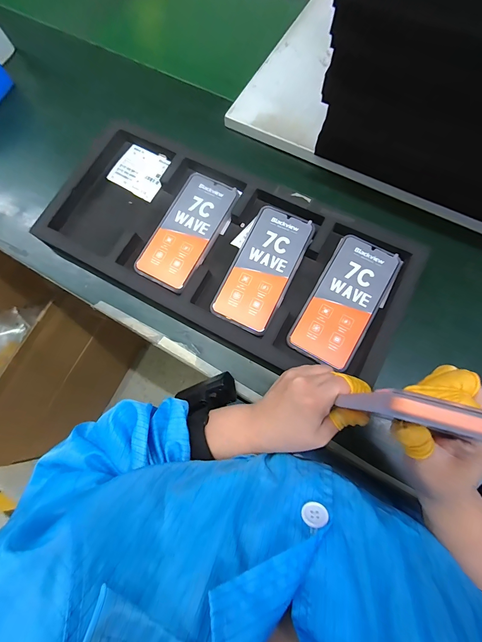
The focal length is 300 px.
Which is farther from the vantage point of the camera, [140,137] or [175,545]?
[140,137]

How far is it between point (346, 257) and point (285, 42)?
1.285 feet

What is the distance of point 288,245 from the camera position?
1.277 ft

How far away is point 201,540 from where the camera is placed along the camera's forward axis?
0.197m

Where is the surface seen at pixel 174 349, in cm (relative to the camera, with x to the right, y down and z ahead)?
(-8.6, 3.8, 39.1)

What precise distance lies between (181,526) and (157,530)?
0.017m

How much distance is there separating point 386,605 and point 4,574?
213 millimetres

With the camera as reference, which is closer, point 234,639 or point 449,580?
point 234,639

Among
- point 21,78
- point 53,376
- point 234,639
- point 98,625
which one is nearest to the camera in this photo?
point 98,625

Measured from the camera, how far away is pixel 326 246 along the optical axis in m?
0.396

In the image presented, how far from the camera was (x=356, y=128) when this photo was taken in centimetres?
39.4

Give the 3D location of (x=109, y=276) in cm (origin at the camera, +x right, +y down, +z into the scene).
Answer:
(-16.8, -5.7, 38.3)

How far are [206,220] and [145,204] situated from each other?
0.332ft

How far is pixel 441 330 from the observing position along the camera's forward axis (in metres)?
0.386

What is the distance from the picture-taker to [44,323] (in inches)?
26.28

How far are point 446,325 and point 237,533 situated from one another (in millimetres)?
351

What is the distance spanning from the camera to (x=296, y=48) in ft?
1.569

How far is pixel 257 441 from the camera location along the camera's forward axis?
0.934 ft

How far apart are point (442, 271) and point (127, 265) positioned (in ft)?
1.416

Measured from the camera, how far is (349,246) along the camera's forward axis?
0.383 m

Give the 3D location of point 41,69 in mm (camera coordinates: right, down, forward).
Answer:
(-349, -440, 523)

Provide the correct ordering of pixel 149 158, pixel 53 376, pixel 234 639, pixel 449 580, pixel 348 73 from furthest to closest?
pixel 53 376, pixel 149 158, pixel 348 73, pixel 449 580, pixel 234 639

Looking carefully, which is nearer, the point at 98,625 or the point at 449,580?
the point at 98,625
